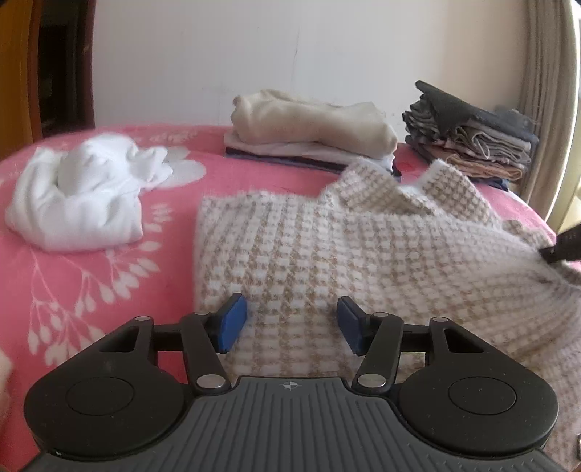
- Which is nearer in depth, the beige-and-white checked knit sweater at (x=345, y=247) or pixel (x=198, y=362)?
- pixel (x=198, y=362)
- Which is nearer in depth, the pink flowered blanket at (x=90, y=290) or pixel (x=88, y=159)?
- the pink flowered blanket at (x=90, y=290)
- Which is nearer in depth, pixel (x=448, y=115) or the crumpled white garment at (x=80, y=196)?
- the crumpled white garment at (x=80, y=196)
- Which is nearer in depth, pixel (x=457, y=276) or pixel (x=337, y=65)?
- pixel (x=457, y=276)
- Which is nearer in depth, pixel (x=385, y=23) or pixel (x=101, y=331)?
- pixel (x=101, y=331)
- Now find how far the beige-and-white checked knit sweater at (x=345, y=247) is from pixel (x=88, y=159).
- around 26.3 cm
